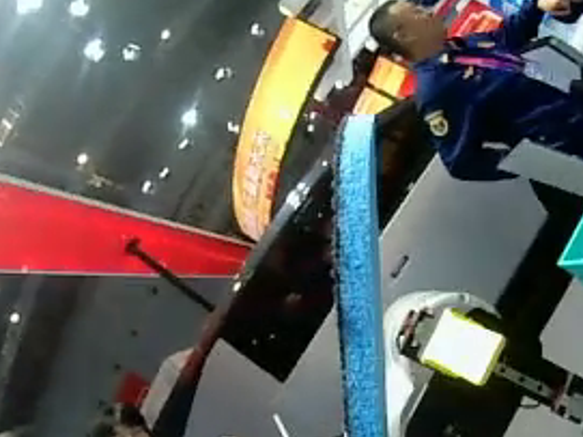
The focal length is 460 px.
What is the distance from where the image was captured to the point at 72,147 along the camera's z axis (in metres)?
5.55

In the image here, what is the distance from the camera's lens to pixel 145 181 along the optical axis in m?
6.72

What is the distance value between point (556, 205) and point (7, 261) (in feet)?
19.73

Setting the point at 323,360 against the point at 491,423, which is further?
the point at 323,360

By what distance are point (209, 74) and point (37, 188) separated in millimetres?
2965

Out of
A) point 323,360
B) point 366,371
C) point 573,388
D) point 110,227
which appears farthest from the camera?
point 110,227

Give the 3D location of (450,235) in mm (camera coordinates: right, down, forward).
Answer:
(931, 90, 2572)

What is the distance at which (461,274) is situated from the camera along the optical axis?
2529 mm

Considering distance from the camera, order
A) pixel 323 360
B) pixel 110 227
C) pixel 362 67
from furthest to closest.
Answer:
1. pixel 362 67
2. pixel 110 227
3. pixel 323 360

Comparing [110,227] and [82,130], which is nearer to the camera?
[82,130]

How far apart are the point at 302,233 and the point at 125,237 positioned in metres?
4.64

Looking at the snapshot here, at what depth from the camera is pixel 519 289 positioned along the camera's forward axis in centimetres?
244.0

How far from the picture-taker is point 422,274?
257.1cm

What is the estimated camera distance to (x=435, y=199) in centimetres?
261.9

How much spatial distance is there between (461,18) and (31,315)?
8062 millimetres

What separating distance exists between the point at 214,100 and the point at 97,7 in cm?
254.1

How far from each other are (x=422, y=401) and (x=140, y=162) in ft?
22.00

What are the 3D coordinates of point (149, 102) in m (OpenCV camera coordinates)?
(-2.017, -1.647, 6.075)

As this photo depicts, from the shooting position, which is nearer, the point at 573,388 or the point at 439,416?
the point at 573,388

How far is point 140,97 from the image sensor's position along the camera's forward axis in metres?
5.94

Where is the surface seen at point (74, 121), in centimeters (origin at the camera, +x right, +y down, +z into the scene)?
(-284.9, -131.3, 539.4)

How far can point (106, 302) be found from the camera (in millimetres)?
6714

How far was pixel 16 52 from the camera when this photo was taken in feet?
14.55
